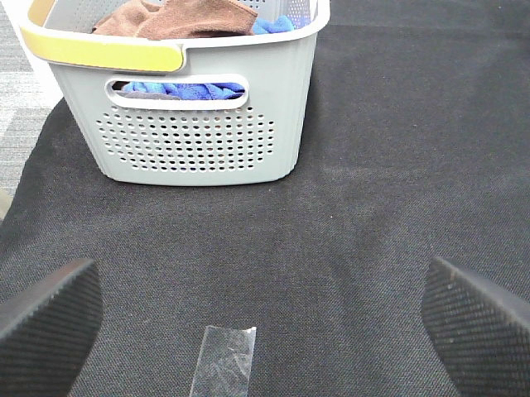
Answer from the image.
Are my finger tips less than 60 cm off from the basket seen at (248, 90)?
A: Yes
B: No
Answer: A: Yes
